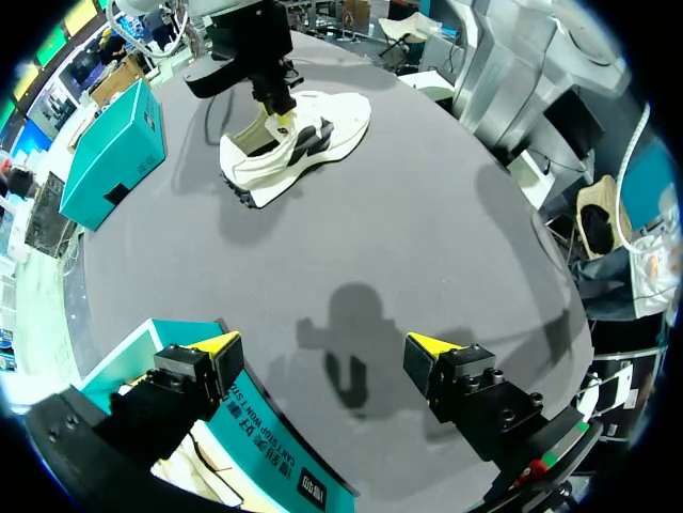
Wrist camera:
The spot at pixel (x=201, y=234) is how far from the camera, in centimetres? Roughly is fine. 33 centimetres from the camera.
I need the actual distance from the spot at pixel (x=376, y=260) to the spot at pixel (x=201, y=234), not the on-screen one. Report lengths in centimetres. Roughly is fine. Approximately 28 centimetres.
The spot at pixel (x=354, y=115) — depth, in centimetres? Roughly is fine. Roughly 33 centimetres from the viewpoint.
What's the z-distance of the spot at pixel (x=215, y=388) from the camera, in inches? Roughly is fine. About 3 inches.
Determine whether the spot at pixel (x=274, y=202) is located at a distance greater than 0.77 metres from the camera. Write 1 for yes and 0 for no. 0
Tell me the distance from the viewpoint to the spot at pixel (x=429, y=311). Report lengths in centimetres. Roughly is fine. Approximately 29 centimetres.
